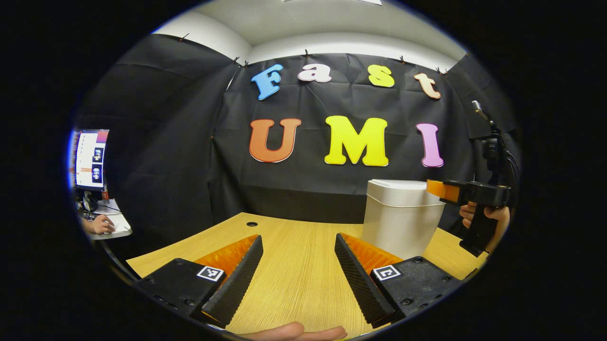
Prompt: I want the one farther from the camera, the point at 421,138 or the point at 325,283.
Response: the point at 421,138

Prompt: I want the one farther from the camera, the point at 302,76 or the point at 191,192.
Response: the point at 302,76

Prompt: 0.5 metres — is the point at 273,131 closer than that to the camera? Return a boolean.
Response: false

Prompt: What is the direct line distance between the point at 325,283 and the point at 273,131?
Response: ~0.770 metres

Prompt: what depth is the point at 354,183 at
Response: ~0.689 metres

